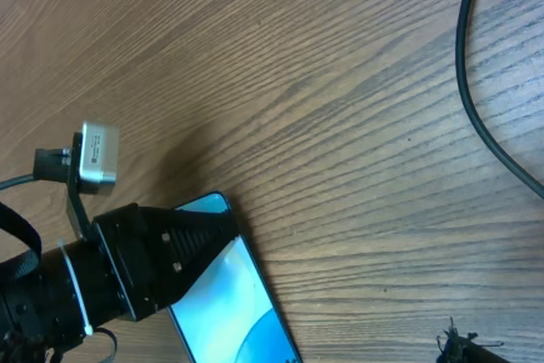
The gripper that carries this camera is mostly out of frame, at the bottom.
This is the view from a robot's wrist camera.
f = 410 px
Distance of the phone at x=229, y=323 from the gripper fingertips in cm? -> 21.6
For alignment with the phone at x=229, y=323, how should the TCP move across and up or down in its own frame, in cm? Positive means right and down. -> [-1.2, 13.5]
